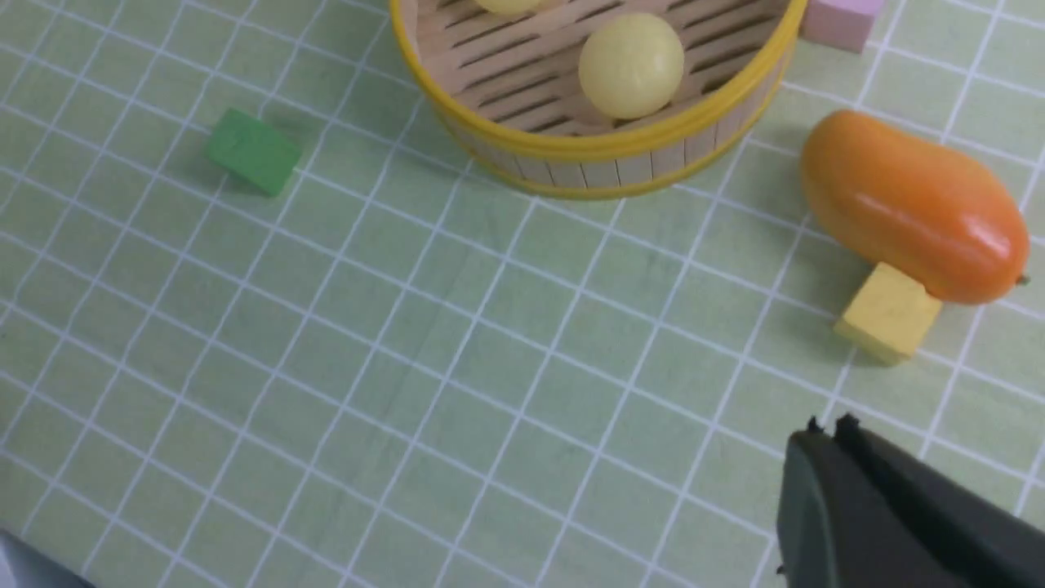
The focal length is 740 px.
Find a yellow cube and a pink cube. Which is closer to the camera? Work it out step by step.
Yellow cube: at (887, 319), depth ~ 34.7 cm
Pink cube: at (829, 25), depth ~ 39.7 cm
Compare the depths: 34.7 < 39.7
Answer: yellow cube
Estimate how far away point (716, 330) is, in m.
0.398
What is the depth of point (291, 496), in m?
0.443
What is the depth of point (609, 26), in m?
0.385
